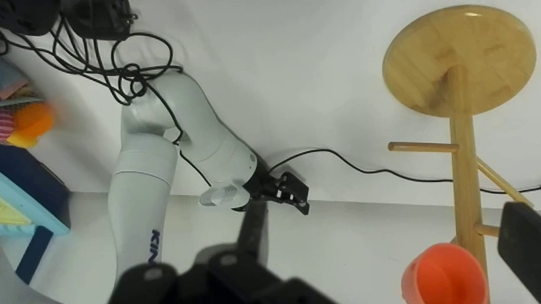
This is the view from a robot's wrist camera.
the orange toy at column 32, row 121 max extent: 3.1 inches
